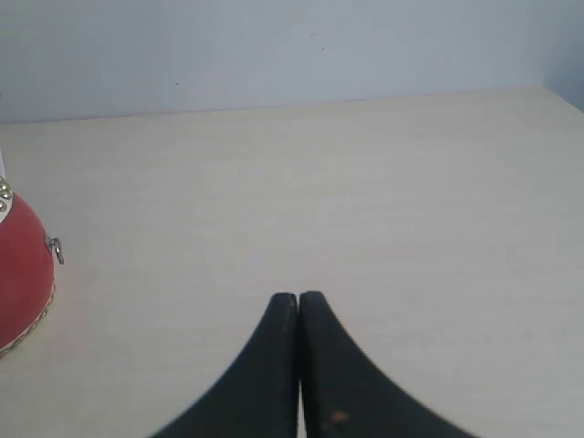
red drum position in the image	x=19, y=265
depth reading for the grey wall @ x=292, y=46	60.6 cm.
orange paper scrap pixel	Not in frame.
